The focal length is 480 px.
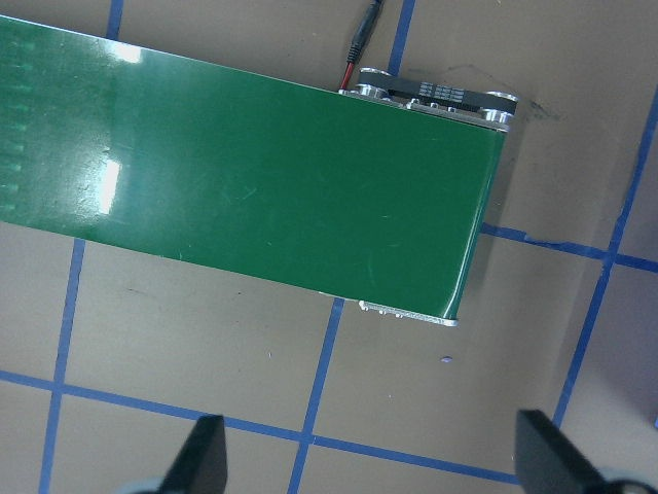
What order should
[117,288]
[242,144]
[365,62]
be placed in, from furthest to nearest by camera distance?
1. [117,288]
2. [365,62]
3. [242,144]

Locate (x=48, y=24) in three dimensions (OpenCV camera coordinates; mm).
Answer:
(-248, -190, 408)

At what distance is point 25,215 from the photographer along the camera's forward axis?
36.4cm

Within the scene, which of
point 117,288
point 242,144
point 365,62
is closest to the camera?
point 242,144

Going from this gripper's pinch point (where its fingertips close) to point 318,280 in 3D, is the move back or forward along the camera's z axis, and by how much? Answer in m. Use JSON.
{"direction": "forward", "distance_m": 0.215}

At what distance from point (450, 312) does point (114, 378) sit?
1.059ft

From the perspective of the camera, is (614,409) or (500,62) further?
(614,409)

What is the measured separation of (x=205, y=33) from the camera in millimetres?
410

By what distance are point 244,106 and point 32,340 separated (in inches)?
12.17

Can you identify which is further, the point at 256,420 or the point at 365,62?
the point at 256,420

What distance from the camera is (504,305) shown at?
449 mm

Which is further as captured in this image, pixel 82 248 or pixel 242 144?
pixel 82 248

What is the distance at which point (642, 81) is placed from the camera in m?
0.419

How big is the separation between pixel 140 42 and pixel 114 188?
0.141 meters

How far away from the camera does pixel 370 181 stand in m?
0.363

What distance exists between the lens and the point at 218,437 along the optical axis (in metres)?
0.135

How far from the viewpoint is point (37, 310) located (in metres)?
0.446

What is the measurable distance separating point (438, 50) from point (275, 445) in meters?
0.399

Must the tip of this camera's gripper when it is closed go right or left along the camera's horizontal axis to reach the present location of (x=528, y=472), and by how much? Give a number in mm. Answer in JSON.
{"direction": "right", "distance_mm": 45}

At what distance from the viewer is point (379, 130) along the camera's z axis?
357 millimetres

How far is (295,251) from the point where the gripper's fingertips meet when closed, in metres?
0.222

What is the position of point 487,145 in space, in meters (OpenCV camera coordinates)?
(0.116, -0.074, 0.360)

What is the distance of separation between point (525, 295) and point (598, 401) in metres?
0.133

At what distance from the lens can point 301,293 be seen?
0.445 m

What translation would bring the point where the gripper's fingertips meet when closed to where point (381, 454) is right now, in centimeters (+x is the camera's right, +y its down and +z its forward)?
(3.5, 14.8, 31.1)

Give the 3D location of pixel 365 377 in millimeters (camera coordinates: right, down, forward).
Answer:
(29, 128, 458)

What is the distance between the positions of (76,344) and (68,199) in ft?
0.534
